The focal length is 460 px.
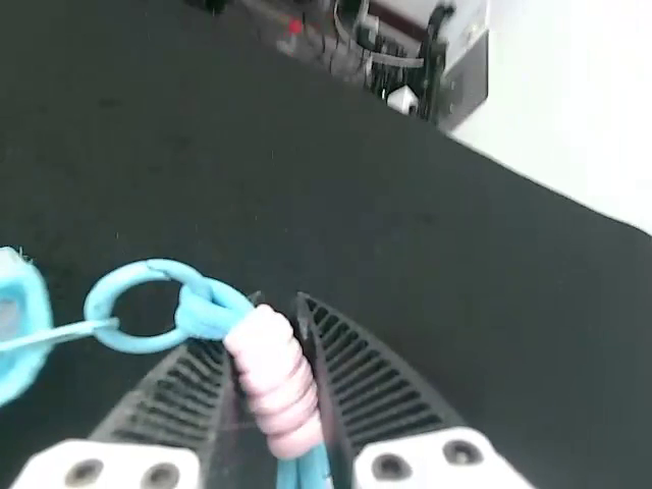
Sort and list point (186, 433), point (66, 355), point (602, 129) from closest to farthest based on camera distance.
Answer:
point (186, 433)
point (66, 355)
point (602, 129)

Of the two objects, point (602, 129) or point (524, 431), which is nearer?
point (524, 431)

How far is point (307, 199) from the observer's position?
364mm

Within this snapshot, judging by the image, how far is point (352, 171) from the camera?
39.0 cm

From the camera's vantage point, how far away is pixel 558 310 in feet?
1.354

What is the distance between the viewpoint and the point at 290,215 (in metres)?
0.352

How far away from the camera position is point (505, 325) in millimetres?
385

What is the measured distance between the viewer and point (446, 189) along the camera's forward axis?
421mm

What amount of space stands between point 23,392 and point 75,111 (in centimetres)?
18.8

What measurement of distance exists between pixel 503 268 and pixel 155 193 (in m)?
0.295

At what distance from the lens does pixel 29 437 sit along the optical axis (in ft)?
0.799

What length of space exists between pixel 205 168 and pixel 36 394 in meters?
0.178

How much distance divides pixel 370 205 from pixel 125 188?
0.186m

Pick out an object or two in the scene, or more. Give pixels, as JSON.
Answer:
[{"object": "blue ring", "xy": [138, 307]}]

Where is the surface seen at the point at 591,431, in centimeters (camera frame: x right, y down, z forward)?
(22.0, 15.6, 37.5)

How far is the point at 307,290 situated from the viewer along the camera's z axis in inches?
13.05

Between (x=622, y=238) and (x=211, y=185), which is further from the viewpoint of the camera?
(x=622, y=238)

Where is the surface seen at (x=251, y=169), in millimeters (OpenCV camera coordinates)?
(-53, -53, 356)
